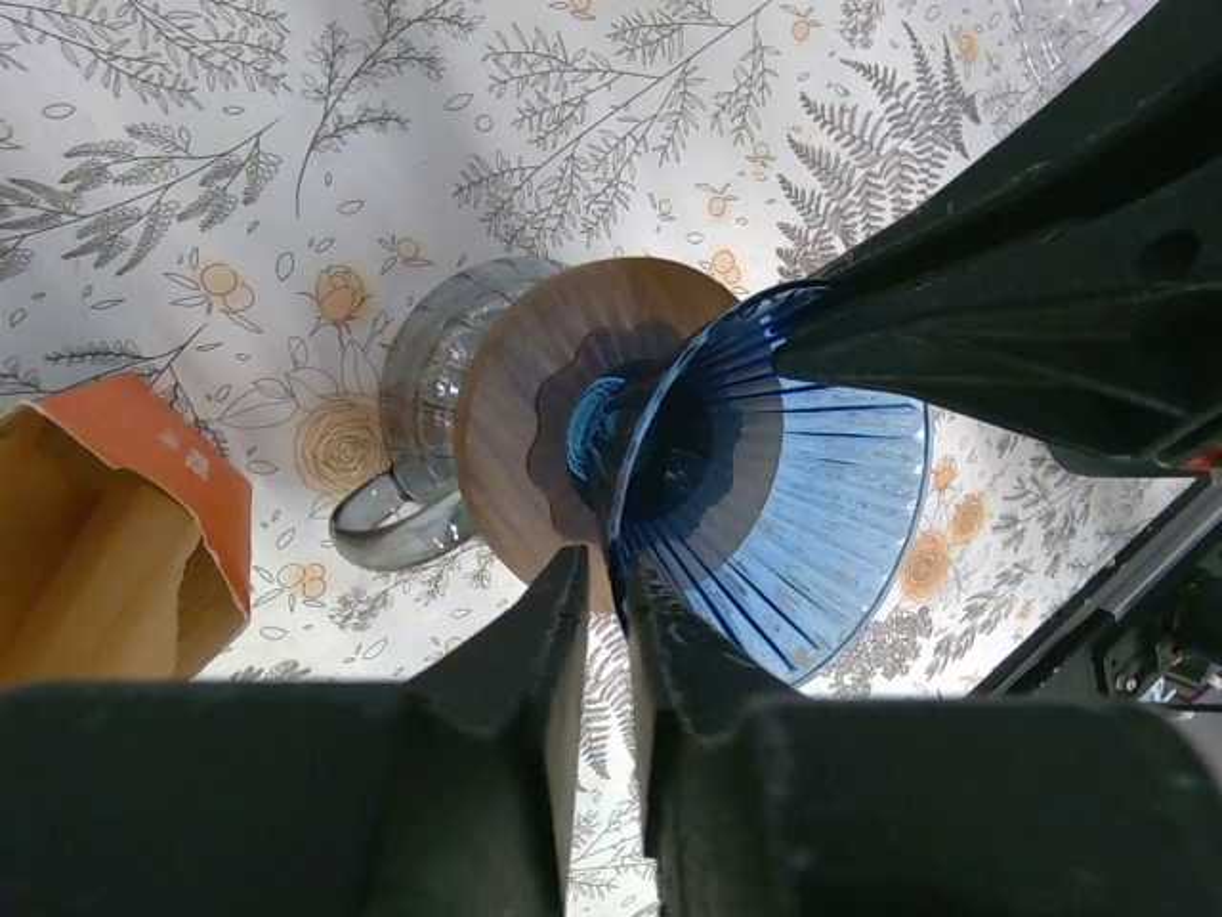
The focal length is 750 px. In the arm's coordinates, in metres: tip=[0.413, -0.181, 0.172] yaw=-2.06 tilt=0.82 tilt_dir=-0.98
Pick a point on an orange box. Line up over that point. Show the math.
Orange box: at (182, 488)
Spot straight below the gripper: (519, 511)
Error right in the picture ≈ -0.075 m
Error up in the picture ≈ 0.012 m
Picture right, in the arm's axes = (cos(yaw), sin(yaw)) = (cos(-2.06), sin(-2.06)) = (-0.470, -0.883)
Picture up, in the arm's axes = (-sin(yaw), cos(yaw)) = (0.883, -0.470)
Move = error right × picture right + error up × picture up = -0.075 × (-0.470, -0.883) + 0.012 × (0.883, -0.470) = (0.046, 0.061) m
Goal = tip + move = (0.413, -0.181) + (0.046, 0.061) = (0.459, -0.120) m
Length of the move = √(0.046² + 0.061²) = 0.076 m
Lined up already (within 0.02 m)? 0.076 ≥ 0.02, so no
